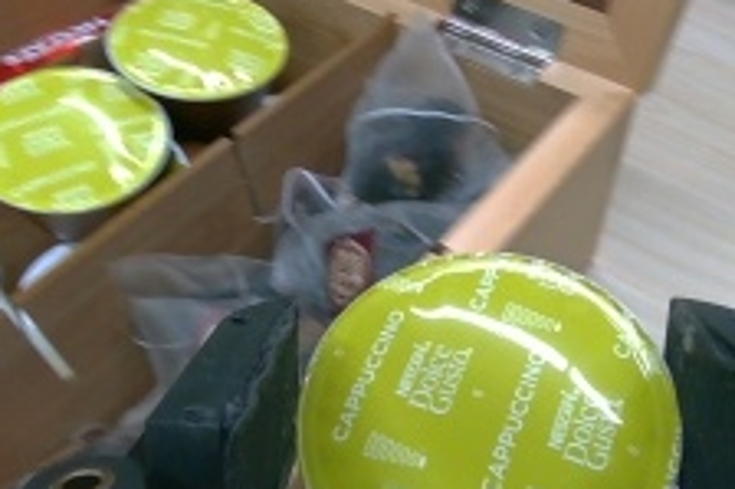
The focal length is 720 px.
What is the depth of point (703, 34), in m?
0.343
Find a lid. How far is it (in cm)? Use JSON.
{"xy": [490, 418], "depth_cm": 8.6}
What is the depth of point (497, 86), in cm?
21.3
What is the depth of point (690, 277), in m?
0.254
